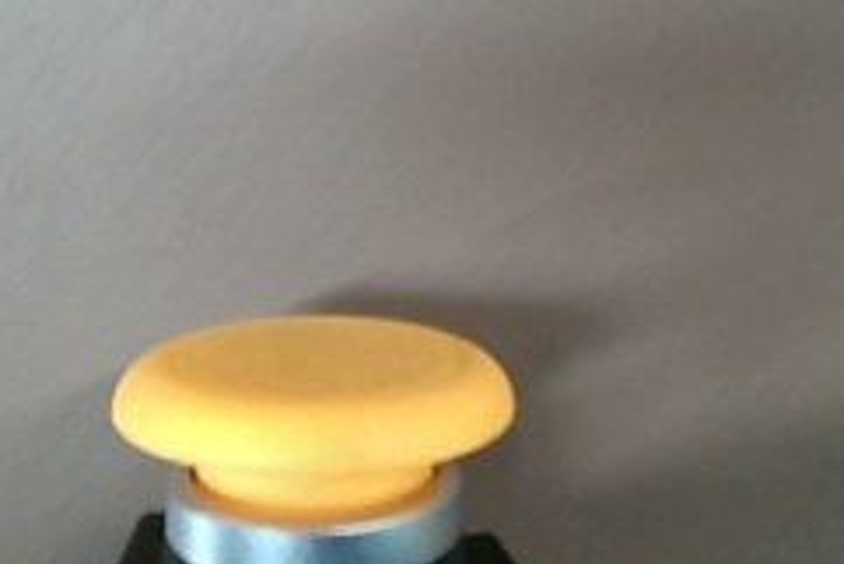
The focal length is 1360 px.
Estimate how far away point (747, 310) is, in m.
0.16
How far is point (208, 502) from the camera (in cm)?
13.0
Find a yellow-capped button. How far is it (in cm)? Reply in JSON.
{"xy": [306, 418], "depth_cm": 12.7}
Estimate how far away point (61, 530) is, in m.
0.18
